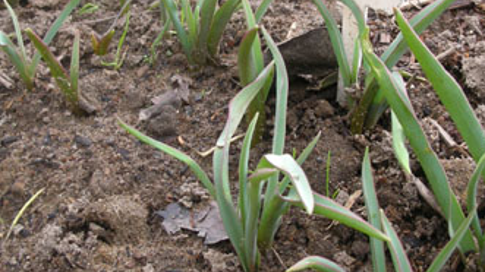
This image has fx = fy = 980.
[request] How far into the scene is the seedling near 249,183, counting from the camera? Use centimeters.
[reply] Maybe 48.1 centimeters.
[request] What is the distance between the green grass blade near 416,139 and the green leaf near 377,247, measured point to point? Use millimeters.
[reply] That's roughly 56 millimeters.
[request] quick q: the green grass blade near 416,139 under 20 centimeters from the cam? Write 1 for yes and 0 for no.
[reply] 0
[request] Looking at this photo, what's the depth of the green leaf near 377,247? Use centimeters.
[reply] The depth is 46.7 centimeters.
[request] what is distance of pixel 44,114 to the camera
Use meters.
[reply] Roughly 0.616 meters from the viewpoint.
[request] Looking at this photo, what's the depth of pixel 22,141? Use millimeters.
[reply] That's 601 millimeters.
